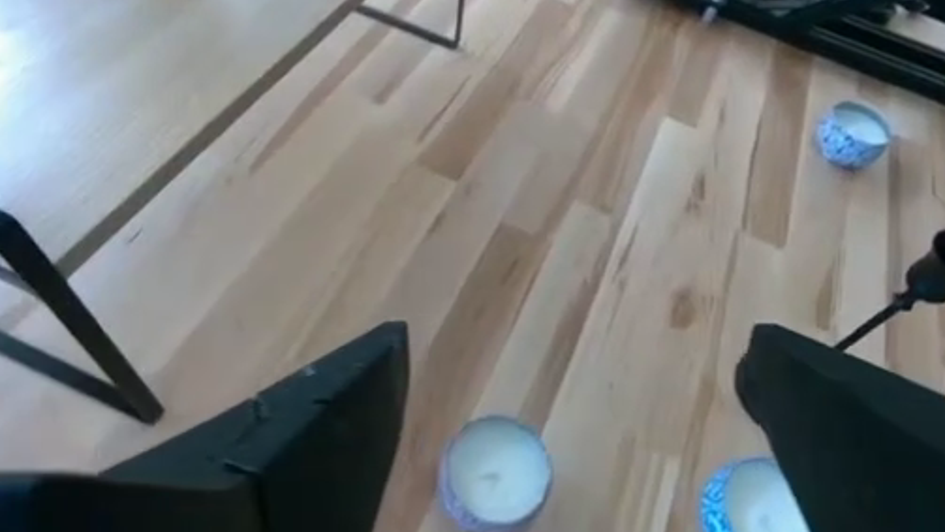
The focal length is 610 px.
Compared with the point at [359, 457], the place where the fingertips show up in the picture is higher.
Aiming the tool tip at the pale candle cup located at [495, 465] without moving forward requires 3 cm left and 17 cm down.
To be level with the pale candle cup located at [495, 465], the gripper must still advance 18 cm.
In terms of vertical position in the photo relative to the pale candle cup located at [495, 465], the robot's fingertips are further up.
